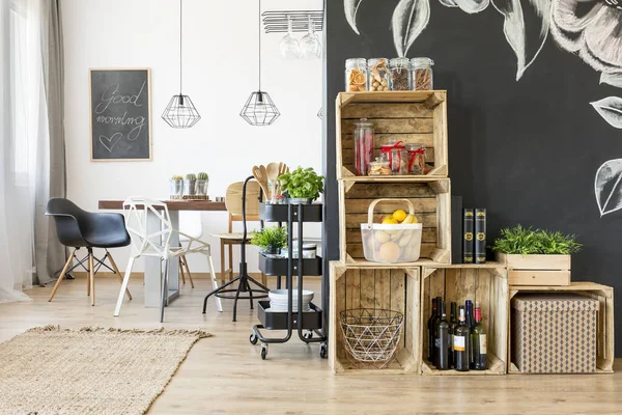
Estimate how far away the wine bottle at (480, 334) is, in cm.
317.4
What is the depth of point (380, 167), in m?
3.164
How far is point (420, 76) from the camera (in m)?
3.197
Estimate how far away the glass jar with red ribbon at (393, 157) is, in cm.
321.3
